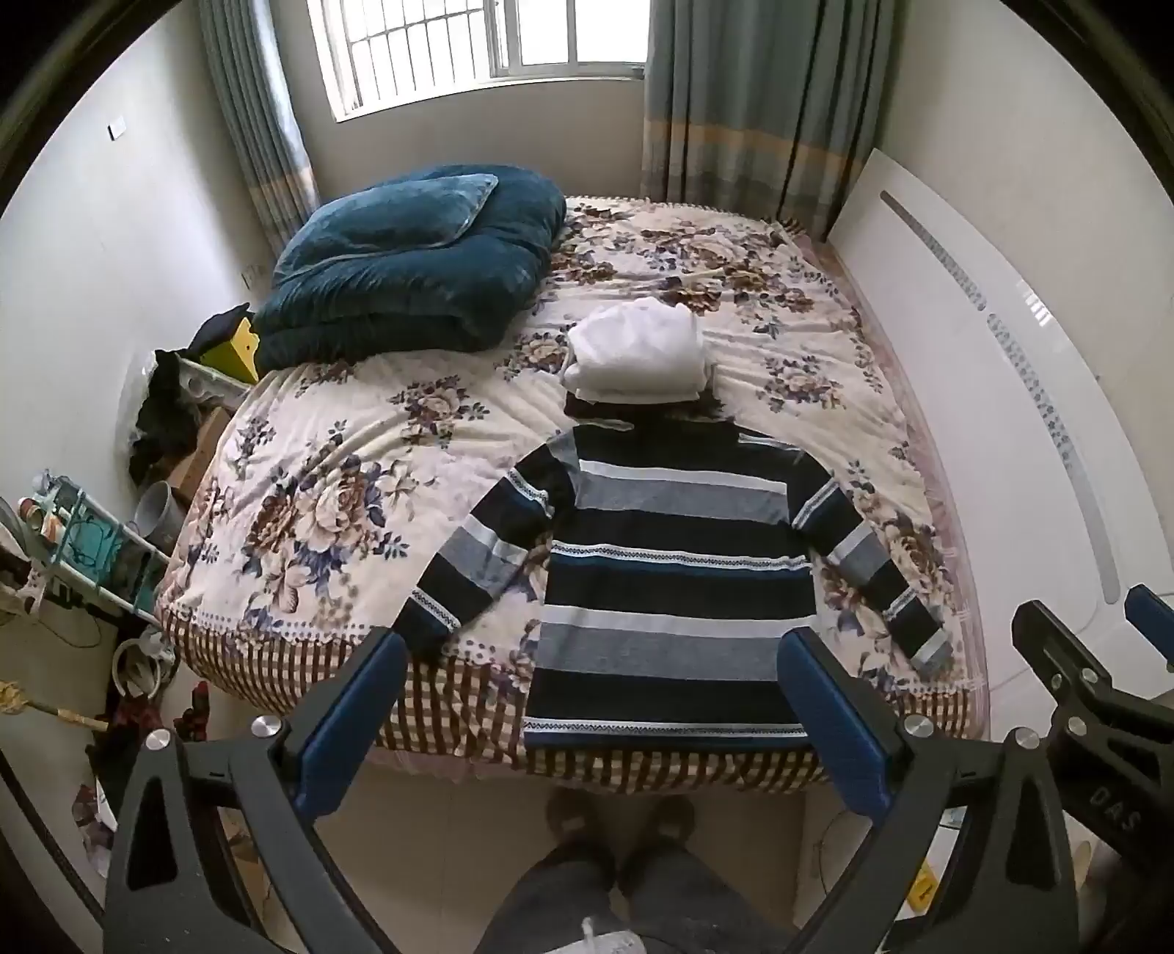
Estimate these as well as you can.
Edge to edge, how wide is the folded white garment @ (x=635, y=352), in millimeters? Somewhere near 256 millimeters.
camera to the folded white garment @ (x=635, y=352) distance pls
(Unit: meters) It's 0.792 meters away.
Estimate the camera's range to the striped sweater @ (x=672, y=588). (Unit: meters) 0.694 meters, roughly.
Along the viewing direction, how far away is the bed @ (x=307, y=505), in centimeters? Looks like 77.0 centimeters.
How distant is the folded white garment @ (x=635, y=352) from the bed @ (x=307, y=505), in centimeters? 71.1 centimeters
